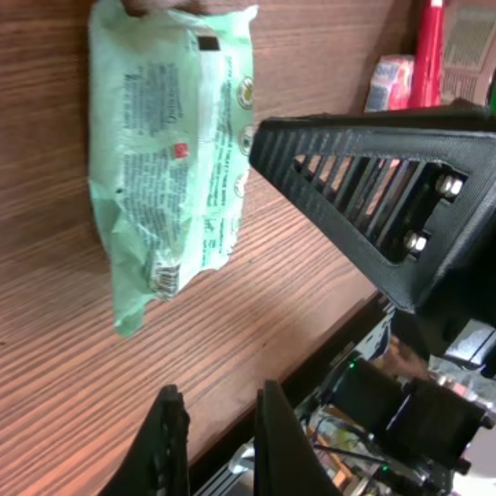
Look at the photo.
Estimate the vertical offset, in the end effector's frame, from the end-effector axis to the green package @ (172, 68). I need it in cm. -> It's 6.1 cm up.
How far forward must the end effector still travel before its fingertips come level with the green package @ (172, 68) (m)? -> Around 0.085 m forward.
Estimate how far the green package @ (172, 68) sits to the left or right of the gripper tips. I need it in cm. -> It's 1.9 cm left.
